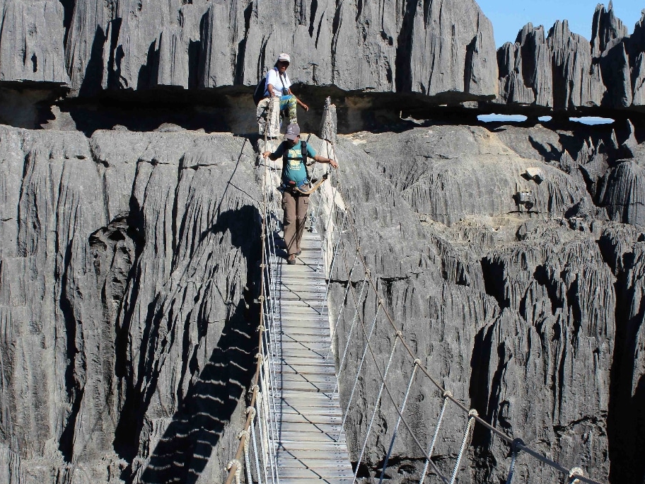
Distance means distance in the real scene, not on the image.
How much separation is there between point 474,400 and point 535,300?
2214mm

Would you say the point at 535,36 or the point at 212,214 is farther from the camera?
the point at 535,36

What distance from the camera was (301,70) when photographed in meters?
18.4

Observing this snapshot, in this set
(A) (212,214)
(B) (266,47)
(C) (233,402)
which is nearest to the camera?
(C) (233,402)

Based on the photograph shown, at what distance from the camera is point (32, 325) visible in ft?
49.9

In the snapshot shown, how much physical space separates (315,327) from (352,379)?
384 cm

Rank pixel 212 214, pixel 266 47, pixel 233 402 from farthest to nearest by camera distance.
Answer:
pixel 266 47 > pixel 212 214 > pixel 233 402

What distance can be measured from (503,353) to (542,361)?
2.50 ft

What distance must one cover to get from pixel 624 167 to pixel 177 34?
9505mm

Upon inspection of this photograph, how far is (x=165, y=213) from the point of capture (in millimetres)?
15436

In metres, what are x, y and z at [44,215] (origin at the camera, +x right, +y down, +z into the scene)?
(-4.75, -0.45, 15.62)

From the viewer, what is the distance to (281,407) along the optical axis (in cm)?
906

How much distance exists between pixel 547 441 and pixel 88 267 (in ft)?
26.8

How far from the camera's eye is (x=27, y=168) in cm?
1594

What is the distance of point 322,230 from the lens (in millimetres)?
12900

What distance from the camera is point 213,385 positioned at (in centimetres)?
1272

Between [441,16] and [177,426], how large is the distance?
11.4 m

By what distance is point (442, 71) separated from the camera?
64.2 feet

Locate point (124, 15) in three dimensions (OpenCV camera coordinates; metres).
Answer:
(-4.09, -4.67, 18.89)

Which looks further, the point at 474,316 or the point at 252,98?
the point at 252,98

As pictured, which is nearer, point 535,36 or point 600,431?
point 600,431

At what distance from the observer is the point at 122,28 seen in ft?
60.8

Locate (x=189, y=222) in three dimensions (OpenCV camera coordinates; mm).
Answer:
(-2201, -321, 15099)
